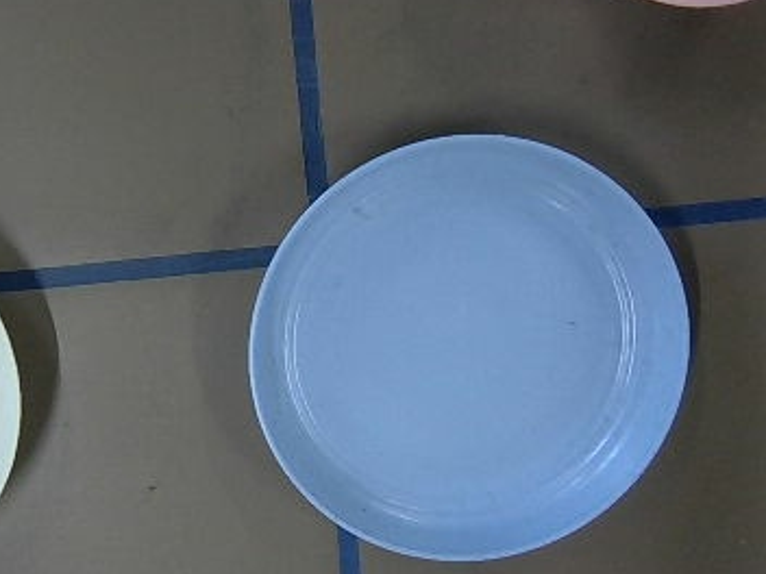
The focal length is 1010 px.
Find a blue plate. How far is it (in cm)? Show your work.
Pixel: (468, 346)
Opposite edges: (314, 503), (625, 192)
Span in pixels = sqrt((625 - 314)^2 + (503 - 192)^2) = 440 px
True span: about 20.2 cm
Distance from the camera = focal length * true span / span in pixels = 1010 * 20.2 / 440 = 46.4 cm
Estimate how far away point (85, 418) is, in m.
0.493
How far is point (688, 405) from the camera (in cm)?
49.2
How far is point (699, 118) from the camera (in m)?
0.467
